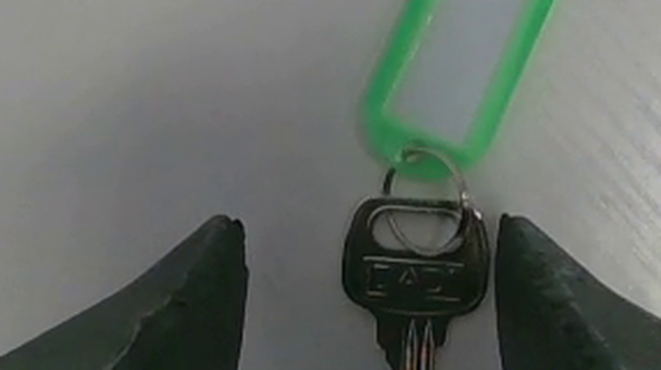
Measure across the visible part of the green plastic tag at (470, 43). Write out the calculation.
Actual size ≈ 2.2 cm
Edge pixels: (403, 14), (523, 67)
Size in the image = √((523 − 403)² + (67 − 14)²) = 131 px
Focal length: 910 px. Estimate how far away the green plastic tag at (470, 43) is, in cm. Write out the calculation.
Distance = focal length × actual size ÷ size in the image = 910 × 2.2 ÷ 131 = 15.3 cm
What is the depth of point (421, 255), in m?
0.15
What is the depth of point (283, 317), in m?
0.16
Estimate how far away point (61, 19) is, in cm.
16.3
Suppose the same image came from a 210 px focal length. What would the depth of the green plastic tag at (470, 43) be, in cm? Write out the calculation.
Distance = focal length × actual size ÷ size in the image = 210 × 2.2 ÷ 131 = 3.5 cm
